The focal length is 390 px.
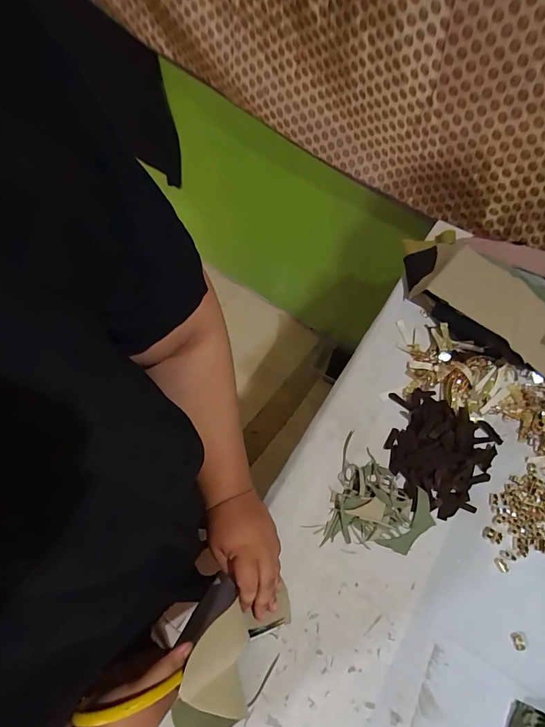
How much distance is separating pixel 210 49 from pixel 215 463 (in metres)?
0.90

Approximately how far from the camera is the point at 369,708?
0.39 m

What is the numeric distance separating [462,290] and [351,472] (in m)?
0.32

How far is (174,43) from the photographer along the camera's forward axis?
971 mm

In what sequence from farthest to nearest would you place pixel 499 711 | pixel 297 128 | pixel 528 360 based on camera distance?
pixel 297 128, pixel 528 360, pixel 499 711

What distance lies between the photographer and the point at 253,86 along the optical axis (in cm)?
89.8

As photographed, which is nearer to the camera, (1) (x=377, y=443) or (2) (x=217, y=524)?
(2) (x=217, y=524)

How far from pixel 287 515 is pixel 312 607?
11.0cm

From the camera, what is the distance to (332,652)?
0.42 metres

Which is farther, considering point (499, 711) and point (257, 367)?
point (257, 367)

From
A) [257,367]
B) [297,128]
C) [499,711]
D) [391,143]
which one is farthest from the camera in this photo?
[257,367]

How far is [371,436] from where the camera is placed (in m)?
0.54

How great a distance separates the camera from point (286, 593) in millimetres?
449

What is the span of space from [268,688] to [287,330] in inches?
48.52

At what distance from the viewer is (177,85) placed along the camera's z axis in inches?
42.67

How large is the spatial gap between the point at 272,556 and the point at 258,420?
3.153 feet

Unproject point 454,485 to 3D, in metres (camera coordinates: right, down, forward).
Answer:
(0.244, 0.167, 0.492)

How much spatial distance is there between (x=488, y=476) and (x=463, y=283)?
29.0 cm

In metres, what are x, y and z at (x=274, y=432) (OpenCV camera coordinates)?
(0.012, 0.253, 1.350)

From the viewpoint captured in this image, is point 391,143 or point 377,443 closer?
point 377,443

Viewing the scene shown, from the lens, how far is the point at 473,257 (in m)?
0.62

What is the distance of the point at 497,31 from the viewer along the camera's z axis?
56.0 centimetres

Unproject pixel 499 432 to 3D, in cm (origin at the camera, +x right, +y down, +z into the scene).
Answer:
(33.2, 10.4, 54.0)
